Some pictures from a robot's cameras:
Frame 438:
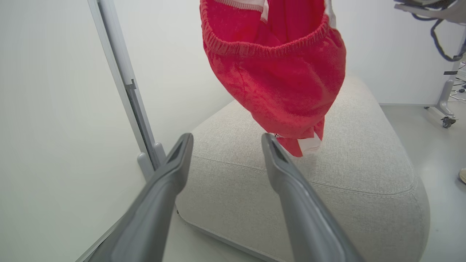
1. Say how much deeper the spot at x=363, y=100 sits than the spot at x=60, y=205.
0.12 m
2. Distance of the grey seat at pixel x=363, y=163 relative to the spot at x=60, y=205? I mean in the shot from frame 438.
0.72 m
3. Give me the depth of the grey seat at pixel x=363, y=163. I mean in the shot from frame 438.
0.32 m
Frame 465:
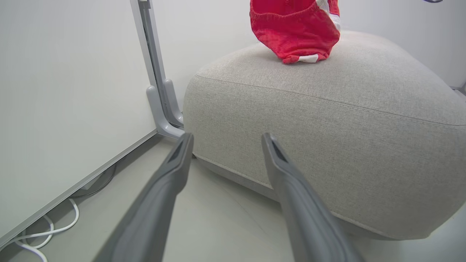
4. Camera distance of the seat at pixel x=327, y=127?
0.29 m
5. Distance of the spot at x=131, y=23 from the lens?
0.50 m
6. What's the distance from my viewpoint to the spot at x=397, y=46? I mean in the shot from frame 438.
1.01 m
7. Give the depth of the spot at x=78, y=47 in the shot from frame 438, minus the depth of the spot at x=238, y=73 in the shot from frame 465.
0.08 m
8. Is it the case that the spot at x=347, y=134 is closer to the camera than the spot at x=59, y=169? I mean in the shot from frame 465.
yes
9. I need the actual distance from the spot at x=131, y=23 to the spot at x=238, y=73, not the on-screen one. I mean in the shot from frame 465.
0.37 m
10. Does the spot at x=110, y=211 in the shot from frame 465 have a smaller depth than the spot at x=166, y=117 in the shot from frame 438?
yes
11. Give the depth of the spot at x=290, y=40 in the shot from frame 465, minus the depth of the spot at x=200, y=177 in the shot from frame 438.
-0.07 m
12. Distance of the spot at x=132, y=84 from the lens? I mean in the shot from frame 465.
0.55 m
